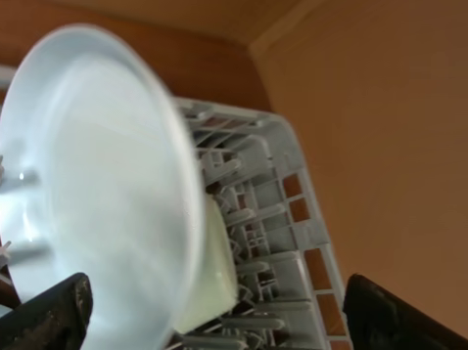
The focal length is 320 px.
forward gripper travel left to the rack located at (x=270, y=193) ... 30.2cm
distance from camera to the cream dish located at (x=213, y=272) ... 24.2cm
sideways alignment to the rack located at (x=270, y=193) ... 6.7cm right
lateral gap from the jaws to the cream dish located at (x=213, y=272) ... 0.5cm left
